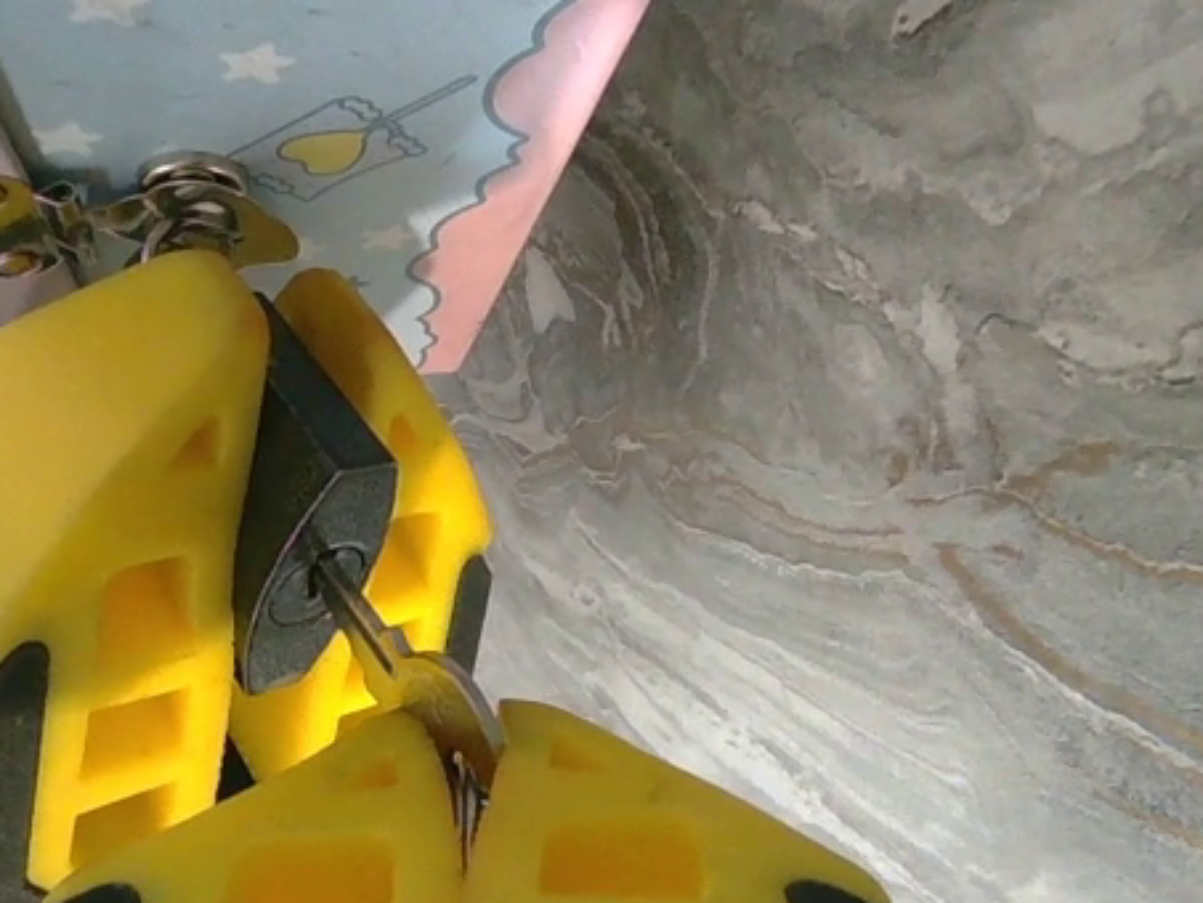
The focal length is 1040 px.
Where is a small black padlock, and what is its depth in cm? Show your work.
Position in the image: (304, 505)
Opposite edges: (245, 494), (393, 506)
Apparent size = √((393 - 245)² + (506 - 494)²) = 148 px
Physical size ≈ 1.4 cm
Distance = focal length · physical size / apparent size = 1040 · 1.4 / 148 = 9.8 cm
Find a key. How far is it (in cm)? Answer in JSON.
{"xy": [394, 654], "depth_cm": 9.2}
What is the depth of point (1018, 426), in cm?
10.8
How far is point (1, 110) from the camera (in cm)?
9.3
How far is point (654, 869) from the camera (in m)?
0.07
